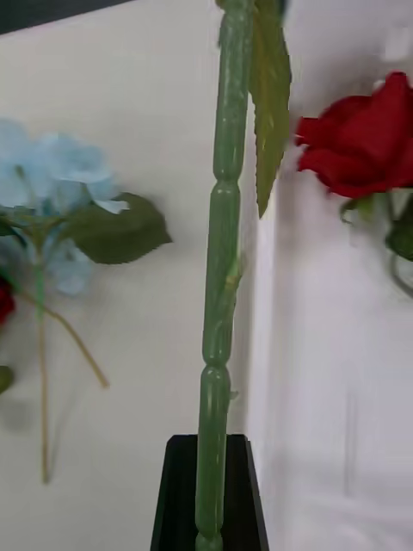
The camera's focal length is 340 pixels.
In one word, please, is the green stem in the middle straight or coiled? Straight
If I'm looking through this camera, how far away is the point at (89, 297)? 328mm
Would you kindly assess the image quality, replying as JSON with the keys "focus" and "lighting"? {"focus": "slightly soft", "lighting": "bright"}
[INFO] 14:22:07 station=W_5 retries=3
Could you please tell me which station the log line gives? Station W_5
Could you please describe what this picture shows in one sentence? A glossy green segmented stem runs down the middle of the view over a white surface, with a light blue flower on the left, a red rose on the right, and a dark gripper part at the bottom.
